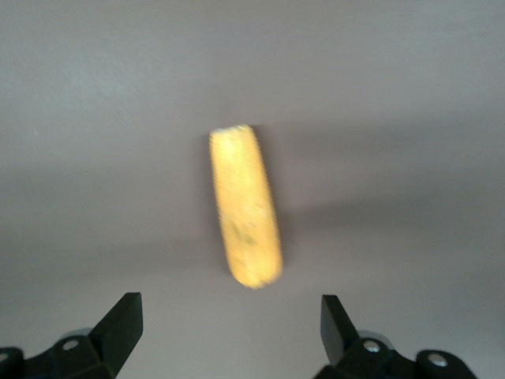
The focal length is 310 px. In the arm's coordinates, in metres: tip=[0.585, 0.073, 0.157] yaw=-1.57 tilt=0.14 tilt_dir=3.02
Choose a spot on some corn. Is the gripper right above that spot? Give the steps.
Corn: pixel (249, 232)
Going straight down, the gripper lands at: (243, 227)
Error right in the image ≈ 0.005 m
Error up in the image ≈ -0.005 m
Image right, in the arm's axes = (cos(yaw), sin(yaw)) = (cos(-1.57), sin(-1.57)) = (0.001, -1.000)
Image up, in the arm's axes = (-sin(yaw), cos(yaw)) = (1.000, 0.001)
Move = error right × image right + error up × image up = 0.005 × (0.001, -1.000) + (-0.005) × (1.000, 0.001) = (-0.005, -0.005) m
Target = tip + move = (0.585, 0.073) + (-0.005, -0.005) = (0.580, 0.068) m
Distance to move = √((-0.005)² + (-0.005)²) = 0.007 m
Lined up (within 0.02 m)? 0.007 < 0.02, so yes
